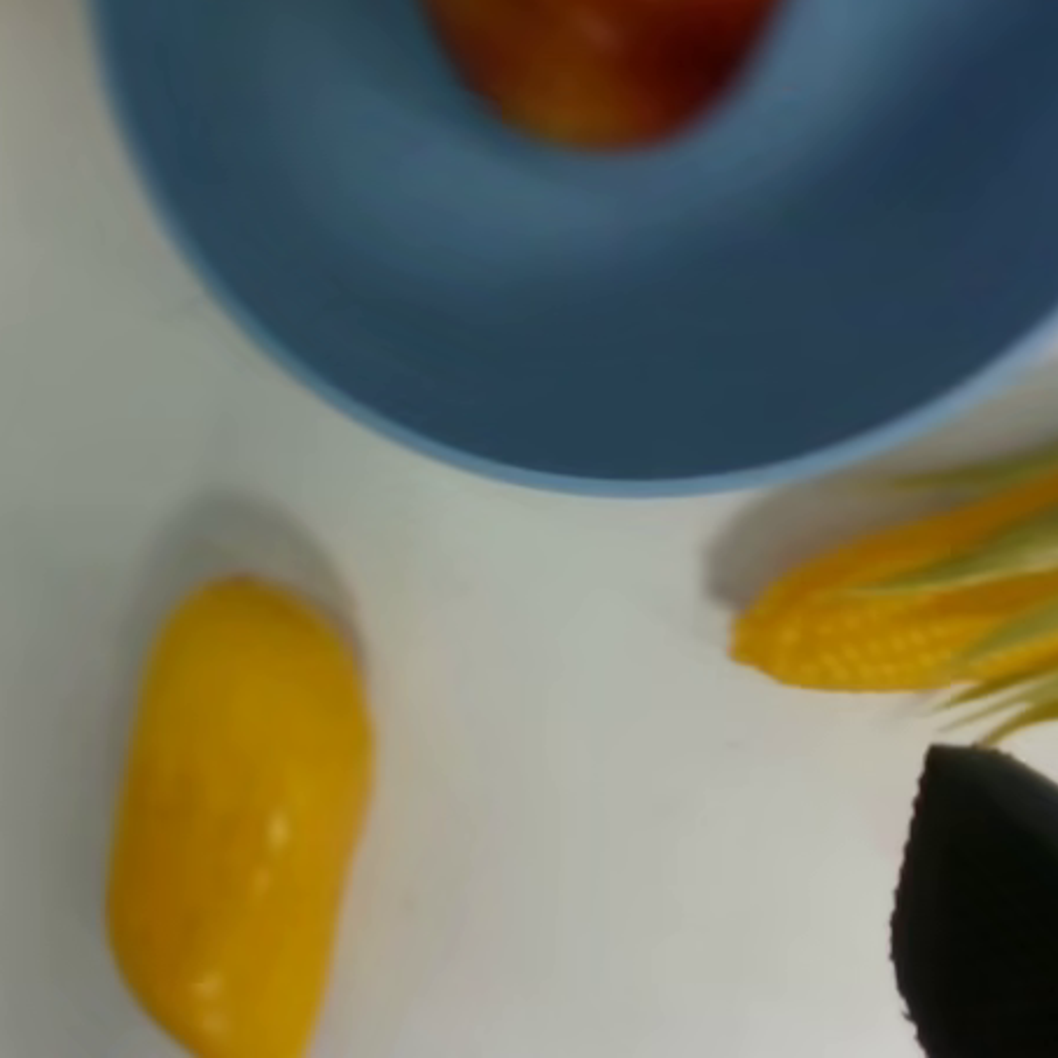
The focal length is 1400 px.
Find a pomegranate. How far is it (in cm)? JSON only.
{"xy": [599, 33], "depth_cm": 27.2}
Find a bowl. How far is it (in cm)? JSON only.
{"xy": [540, 314], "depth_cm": 32.3}
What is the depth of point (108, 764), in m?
0.384
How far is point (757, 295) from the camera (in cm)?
30.5
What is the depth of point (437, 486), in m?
0.349
